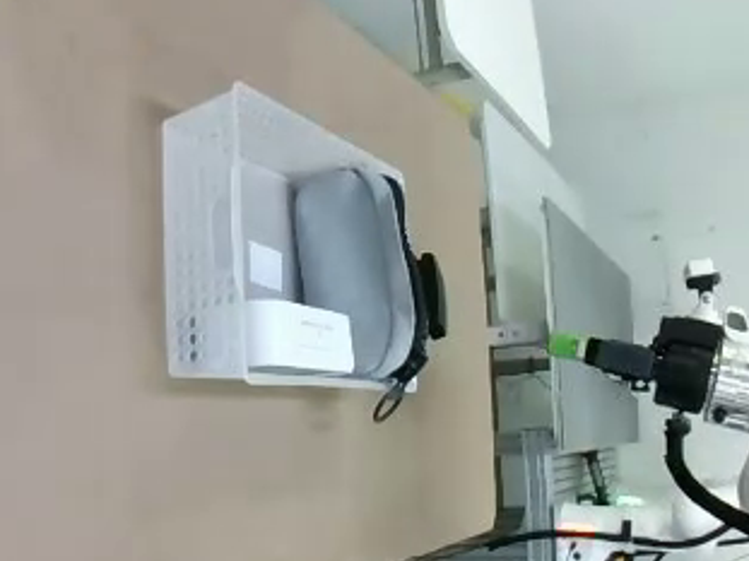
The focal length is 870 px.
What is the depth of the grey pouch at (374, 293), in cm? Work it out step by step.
Real span ~ 20.0 cm
Edges: (320, 173), (413, 377)
Span in pixels = sqrt((413 - 320)**2 + (377 - 173)**2) = 224 px
Depth = focal length * real span / span in pixels = 870 * 20.0 / 224 = 77.7 cm
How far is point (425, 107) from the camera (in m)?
1.090
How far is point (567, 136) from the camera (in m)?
3.625
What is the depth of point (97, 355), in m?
0.567
